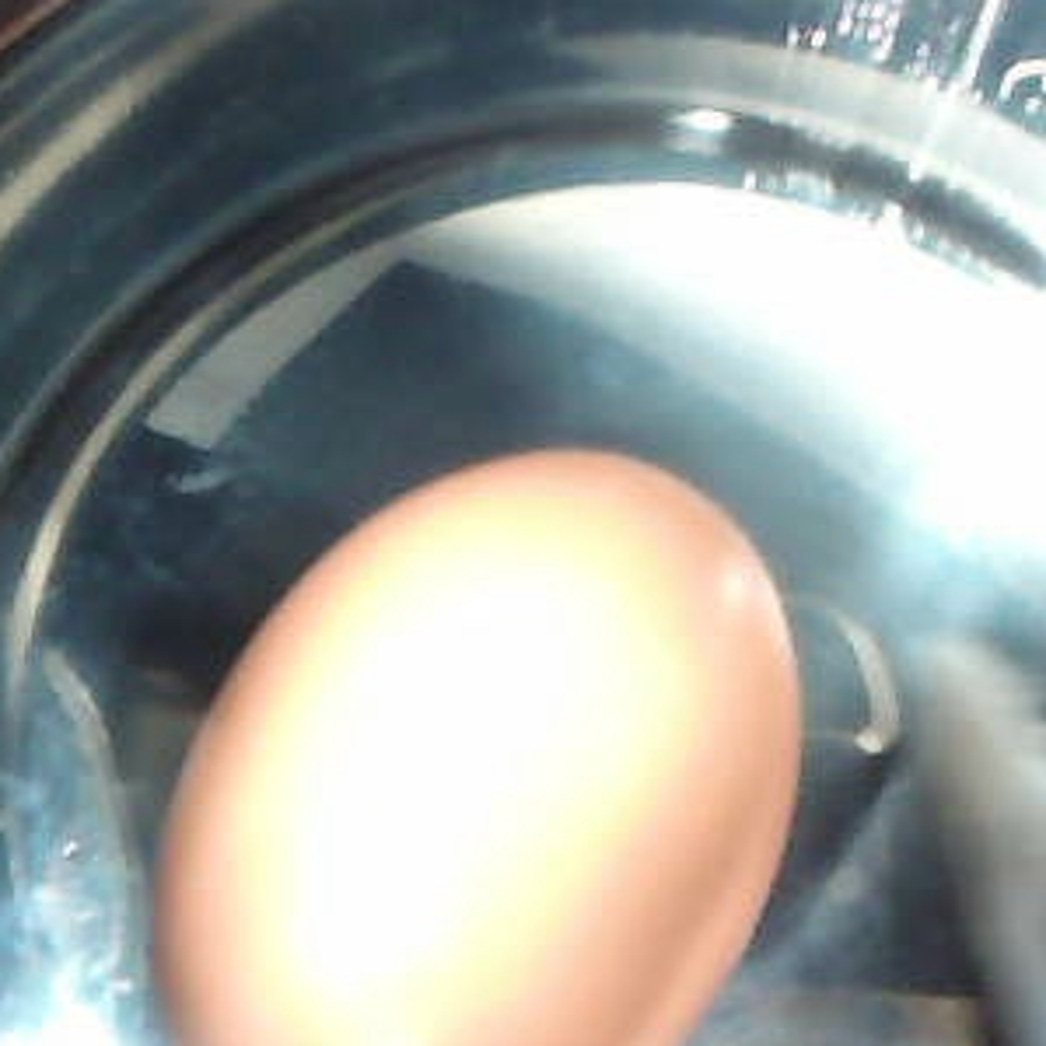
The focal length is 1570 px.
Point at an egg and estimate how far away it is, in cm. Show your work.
Position in the image: (488, 813)
Endpoints: (236, 668), (716, 988)
Size in pixels = sqrt((716 - 236)**2 + (988 - 668)**2) = 577 px
Real size ~ 4.0 cm
Distance from the camera = focal length * real size / size in pixels = 1570 * 4.0 / 577 = 10.9 cm
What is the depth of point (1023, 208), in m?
0.163
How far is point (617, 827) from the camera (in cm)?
10.1
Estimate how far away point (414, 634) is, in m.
0.103
